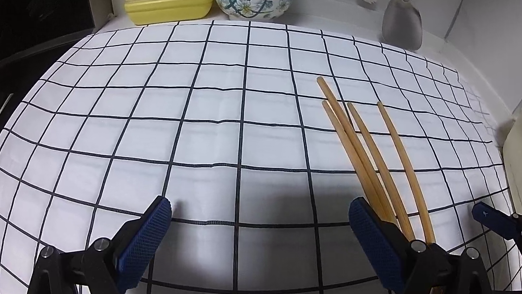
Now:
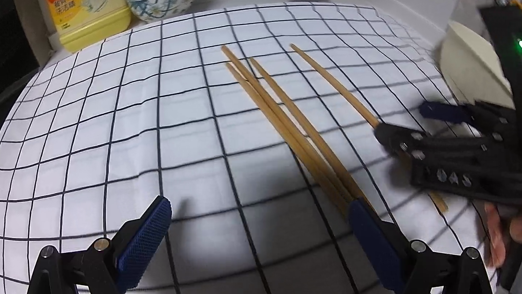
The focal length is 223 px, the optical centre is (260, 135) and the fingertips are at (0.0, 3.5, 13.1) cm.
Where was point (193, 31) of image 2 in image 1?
[286, 46]
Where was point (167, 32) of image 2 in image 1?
[255, 38]
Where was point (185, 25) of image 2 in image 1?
[276, 36]
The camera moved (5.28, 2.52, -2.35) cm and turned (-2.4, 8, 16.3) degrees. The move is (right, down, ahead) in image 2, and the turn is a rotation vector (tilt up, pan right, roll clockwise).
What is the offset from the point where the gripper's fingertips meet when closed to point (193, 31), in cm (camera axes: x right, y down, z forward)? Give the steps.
In image 1: (286, 46)
Lens distortion: too large to triangulate
Depth ≈ 26.3 cm
Right of the camera ≈ -8.9 cm
Down from the camera ≈ -13.9 cm
Offset = (right, down, depth) - fingertips = (-8.9, -13.9, 26.3) - (0.0, 3.5, 13.1) = (-8.9, -17.4, 13.2) cm
Between the fingers? no
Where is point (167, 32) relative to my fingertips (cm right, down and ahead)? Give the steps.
In image 1: (255, 38)
Lens distortion: too large to triangulate
Depth ≈ 25.9 cm
Right of the camera ≈ -12.5 cm
Down from the camera ≈ -13.9 cm
Offset = (right, down, depth) - fingertips = (-12.5, -13.9, 25.9) - (0.0, 3.5, 13.1) = (-12.5, -17.4, 12.8) cm
Between the fingers? no
